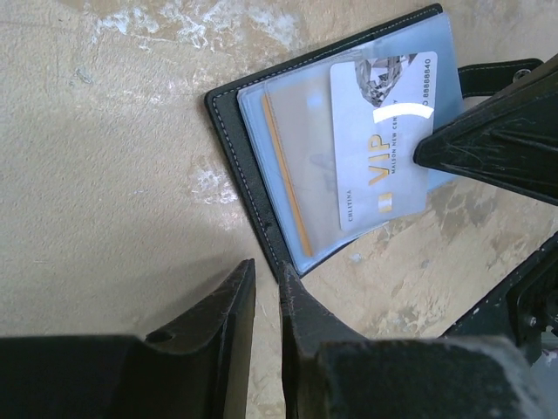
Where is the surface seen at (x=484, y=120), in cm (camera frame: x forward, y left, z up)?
(15.8, -9.4, 4.3)

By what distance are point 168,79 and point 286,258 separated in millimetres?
98

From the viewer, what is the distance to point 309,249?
179 mm

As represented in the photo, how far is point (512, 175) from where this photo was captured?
6.48 inches

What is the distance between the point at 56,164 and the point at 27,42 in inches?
1.57

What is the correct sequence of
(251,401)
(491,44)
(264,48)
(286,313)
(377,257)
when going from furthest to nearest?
(491,44)
(377,257)
(251,401)
(264,48)
(286,313)

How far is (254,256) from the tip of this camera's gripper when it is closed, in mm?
22

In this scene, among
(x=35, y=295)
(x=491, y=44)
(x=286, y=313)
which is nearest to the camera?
(x=286, y=313)

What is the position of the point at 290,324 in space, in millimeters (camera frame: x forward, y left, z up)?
(83, -1, -27)

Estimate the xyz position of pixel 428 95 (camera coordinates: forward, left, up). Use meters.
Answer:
(0.167, -0.071, 0.058)

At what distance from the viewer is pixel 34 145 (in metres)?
0.116

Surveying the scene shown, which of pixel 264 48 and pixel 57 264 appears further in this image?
pixel 264 48

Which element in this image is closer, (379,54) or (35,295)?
(35,295)

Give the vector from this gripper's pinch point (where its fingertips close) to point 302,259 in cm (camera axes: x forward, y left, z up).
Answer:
(3.0, -1.8, 0.0)

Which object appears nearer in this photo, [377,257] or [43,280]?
[43,280]

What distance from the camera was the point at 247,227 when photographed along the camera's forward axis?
164 millimetres

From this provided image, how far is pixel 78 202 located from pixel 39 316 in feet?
0.148

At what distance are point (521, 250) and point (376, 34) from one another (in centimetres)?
26.2

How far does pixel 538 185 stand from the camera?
0.160 meters

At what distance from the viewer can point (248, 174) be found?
153 millimetres

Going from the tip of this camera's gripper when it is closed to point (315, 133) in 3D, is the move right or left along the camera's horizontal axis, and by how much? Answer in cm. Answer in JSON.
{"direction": "right", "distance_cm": 2.3}

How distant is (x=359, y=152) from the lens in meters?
0.173

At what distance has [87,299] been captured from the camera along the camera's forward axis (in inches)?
5.24

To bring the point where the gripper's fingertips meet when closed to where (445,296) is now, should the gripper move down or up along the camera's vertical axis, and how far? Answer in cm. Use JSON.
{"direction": "down", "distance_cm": 4.1}

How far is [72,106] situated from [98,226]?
44mm

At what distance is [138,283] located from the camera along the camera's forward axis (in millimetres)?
142

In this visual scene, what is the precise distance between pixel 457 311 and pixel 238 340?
24.7 centimetres
